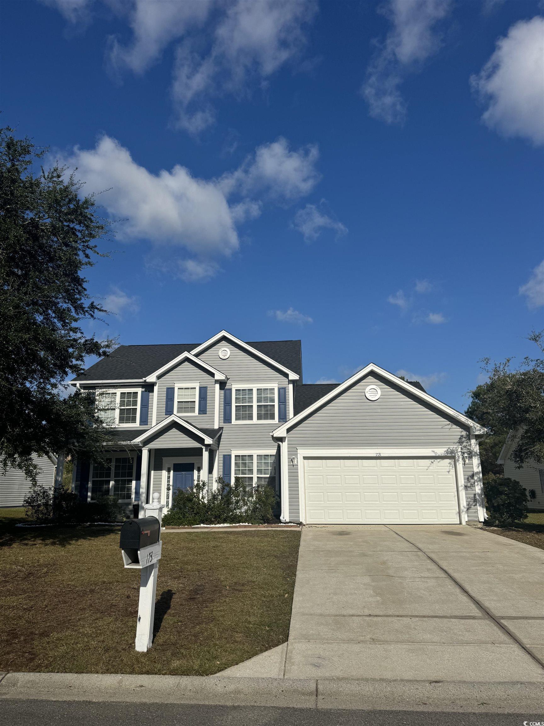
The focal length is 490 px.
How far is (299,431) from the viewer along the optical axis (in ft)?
59.7

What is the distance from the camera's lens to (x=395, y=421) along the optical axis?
18.0 m

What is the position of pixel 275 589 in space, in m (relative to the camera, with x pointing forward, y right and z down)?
(8.27, 0.06, 3.84)

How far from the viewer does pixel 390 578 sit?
29.4 ft

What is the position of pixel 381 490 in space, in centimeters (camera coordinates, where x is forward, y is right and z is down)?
(1752, 393, 456)

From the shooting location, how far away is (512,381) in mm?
16219

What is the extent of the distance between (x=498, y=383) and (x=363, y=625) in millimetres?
12173

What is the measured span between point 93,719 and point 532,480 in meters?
31.0

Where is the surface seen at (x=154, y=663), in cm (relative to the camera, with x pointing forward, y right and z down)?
(516, -124, 317)

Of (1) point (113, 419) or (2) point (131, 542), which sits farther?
(1) point (113, 419)

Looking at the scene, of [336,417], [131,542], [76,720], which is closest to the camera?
[76,720]

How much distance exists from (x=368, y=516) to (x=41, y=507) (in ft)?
40.2

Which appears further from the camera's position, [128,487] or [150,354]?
[150,354]

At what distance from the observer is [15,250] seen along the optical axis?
1246 cm

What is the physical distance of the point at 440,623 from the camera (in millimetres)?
6508

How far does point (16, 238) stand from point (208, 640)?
1049 cm

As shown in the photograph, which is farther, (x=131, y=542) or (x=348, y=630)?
(x=348, y=630)

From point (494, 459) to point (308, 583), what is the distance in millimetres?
39318

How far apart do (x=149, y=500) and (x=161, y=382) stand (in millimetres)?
5218

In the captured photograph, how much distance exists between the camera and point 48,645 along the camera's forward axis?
5.70 m

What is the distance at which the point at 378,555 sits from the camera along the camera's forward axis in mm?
11125

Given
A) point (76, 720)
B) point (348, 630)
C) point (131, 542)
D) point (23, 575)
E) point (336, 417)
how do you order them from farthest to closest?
point (336, 417) → point (23, 575) → point (348, 630) → point (131, 542) → point (76, 720)

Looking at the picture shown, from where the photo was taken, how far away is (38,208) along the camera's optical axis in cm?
1297
